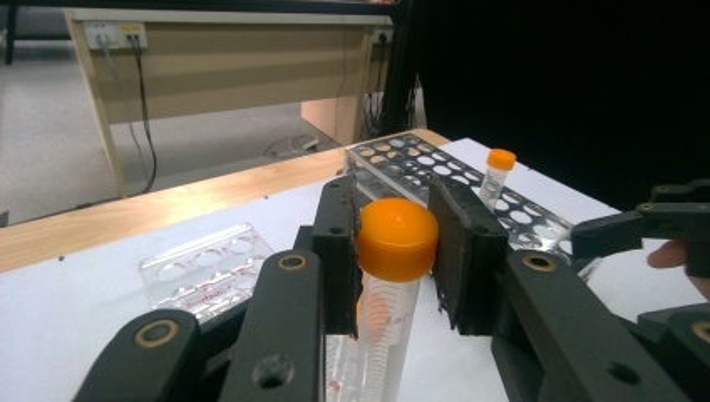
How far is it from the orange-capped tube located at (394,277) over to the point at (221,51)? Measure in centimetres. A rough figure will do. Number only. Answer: 155
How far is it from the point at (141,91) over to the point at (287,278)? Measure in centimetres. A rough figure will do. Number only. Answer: 151
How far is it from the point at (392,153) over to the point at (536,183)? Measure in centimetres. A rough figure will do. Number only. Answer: 26
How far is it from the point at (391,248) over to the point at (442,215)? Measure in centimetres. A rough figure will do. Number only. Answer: 2
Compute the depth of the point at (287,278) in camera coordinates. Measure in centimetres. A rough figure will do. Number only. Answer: 7
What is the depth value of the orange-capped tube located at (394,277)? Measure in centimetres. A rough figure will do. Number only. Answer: 9
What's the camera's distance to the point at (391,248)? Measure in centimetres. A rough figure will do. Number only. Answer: 9
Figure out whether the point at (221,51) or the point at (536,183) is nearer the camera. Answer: point at (536,183)
